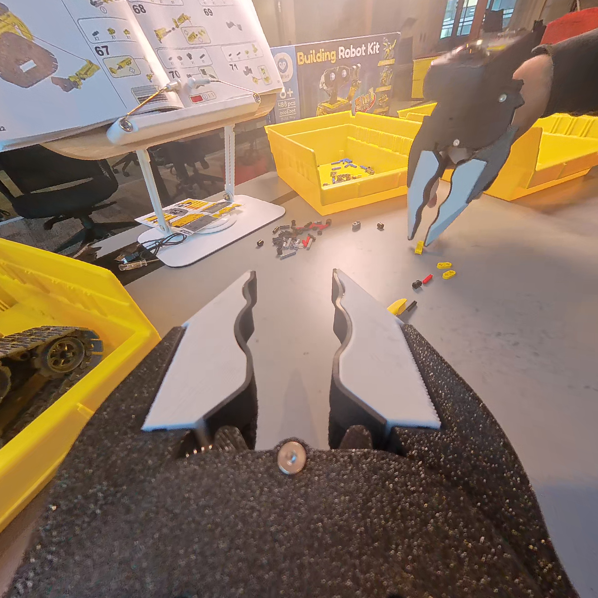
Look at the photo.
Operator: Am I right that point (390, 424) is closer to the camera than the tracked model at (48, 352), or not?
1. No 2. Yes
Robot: 2
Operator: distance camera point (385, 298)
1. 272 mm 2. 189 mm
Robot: 1
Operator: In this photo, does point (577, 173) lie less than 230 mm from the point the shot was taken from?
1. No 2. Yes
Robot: 1
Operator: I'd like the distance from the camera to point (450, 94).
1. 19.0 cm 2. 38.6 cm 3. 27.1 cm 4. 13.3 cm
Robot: 1
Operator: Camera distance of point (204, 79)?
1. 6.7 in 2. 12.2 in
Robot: 2
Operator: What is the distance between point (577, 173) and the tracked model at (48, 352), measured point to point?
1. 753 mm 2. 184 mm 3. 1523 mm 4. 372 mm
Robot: 1
